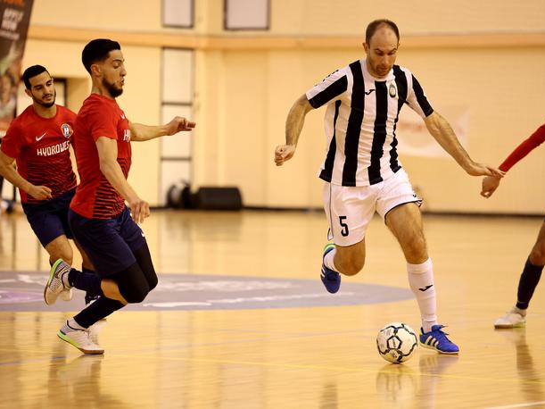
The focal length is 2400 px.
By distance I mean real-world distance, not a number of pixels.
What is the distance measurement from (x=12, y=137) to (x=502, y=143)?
4082 centimetres

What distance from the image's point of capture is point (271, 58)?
65438 mm

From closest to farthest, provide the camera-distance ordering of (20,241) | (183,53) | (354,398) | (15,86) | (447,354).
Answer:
1. (354,398)
2. (447,354)
3. (20,241)
4. (15,86)
5. (183,53)

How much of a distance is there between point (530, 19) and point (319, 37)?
21.1 ft

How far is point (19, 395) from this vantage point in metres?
14.2

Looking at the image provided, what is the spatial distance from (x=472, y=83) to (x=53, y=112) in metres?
40.7

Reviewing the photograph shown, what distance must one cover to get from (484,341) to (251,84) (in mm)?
47130

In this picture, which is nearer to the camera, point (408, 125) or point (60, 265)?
point (60, 265)

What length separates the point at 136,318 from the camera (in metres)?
21.9

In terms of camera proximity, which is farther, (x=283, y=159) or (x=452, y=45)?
(x=452, y=45)

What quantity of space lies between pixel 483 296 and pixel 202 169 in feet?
134

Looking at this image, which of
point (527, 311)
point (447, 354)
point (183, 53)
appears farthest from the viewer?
point (183, 53)

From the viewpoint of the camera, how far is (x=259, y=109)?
218 ft

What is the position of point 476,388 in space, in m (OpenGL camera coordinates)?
(1.28, -1.15, -15.03)

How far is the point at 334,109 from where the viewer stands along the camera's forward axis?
1826 centimetres

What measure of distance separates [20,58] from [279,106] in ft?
39.5

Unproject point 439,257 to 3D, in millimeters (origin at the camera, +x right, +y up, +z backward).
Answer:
(2637, -839, -37932)

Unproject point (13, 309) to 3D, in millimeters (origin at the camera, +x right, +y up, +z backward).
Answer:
(-2449, -992, -22724)

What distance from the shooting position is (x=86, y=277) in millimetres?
17847

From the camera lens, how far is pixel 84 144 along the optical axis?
55.2 feet

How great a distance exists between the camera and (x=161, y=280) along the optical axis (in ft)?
95.5

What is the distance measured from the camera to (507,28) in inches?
2369

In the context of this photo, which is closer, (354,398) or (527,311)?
(354,398)
